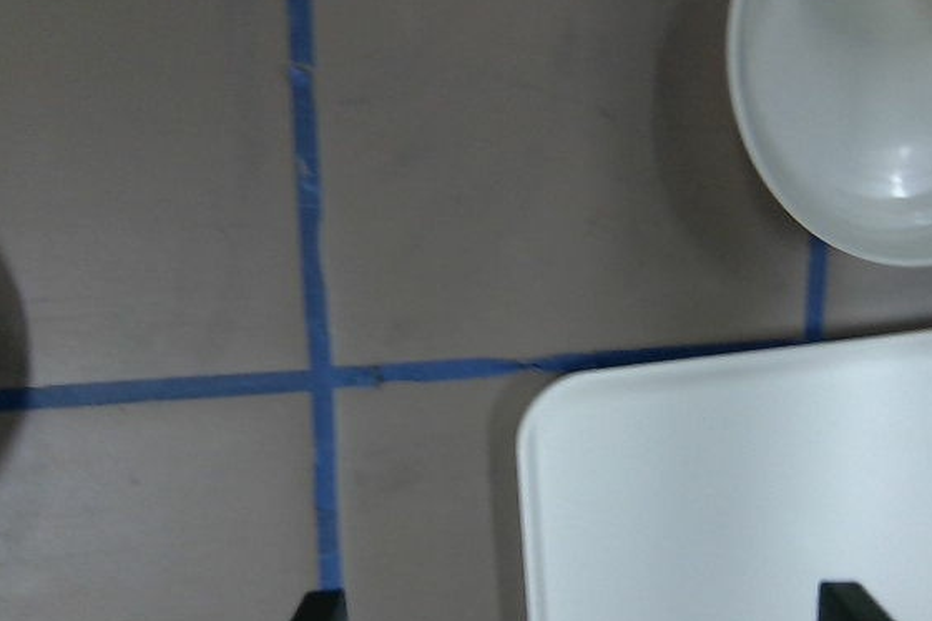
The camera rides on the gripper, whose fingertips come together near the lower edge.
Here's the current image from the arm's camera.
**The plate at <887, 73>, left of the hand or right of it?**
right

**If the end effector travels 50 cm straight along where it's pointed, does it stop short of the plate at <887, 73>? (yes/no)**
no

